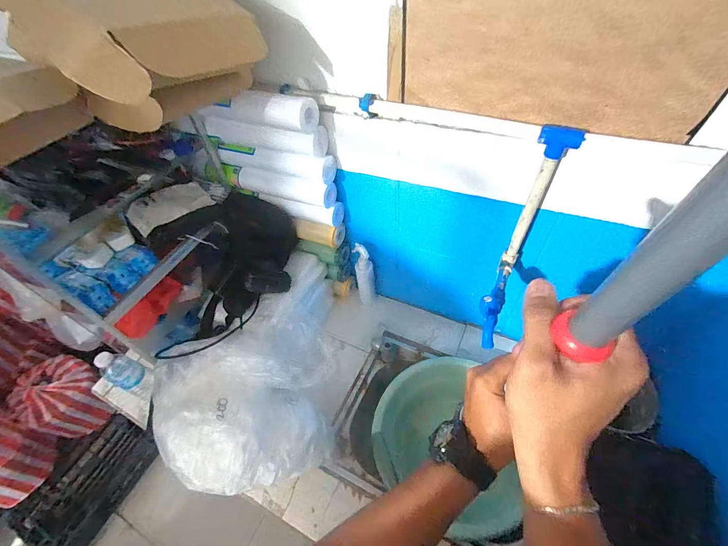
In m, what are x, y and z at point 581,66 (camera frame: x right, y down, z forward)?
(0.288, -0.273, 0.433)

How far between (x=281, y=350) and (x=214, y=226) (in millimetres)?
380

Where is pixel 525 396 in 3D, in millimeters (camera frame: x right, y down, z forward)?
(111, 84, 224)

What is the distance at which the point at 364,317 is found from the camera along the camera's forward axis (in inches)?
39.83

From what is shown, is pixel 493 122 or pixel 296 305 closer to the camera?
pixel 493 122

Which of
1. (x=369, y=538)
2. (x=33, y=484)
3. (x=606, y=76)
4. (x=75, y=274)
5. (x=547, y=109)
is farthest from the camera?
(x=33, y=484)

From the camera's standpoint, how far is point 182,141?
738 mm

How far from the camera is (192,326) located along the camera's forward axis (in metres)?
0.907

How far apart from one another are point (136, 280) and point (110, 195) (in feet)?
0.601

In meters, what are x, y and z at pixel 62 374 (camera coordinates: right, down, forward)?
(-1.430, 0.479, 1.552)

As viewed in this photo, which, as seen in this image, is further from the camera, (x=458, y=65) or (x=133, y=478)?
(x=133, y=478)

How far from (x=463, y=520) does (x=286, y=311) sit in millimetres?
575

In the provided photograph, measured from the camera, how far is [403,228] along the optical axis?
2.671 ft

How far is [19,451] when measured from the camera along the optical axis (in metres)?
1.353

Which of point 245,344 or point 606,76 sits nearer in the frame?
point 606,76

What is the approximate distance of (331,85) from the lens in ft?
2.009

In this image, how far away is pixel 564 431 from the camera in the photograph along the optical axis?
0.215 meters

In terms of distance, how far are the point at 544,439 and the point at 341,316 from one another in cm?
80.8

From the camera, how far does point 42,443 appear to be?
1419mm

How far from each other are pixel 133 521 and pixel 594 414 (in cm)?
193.8

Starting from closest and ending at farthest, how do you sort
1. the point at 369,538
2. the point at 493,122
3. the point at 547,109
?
the point at 369,538, the point at 547,109, the point at 493,122

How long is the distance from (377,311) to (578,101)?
0.705 m

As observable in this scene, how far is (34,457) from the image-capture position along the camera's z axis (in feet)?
4.623
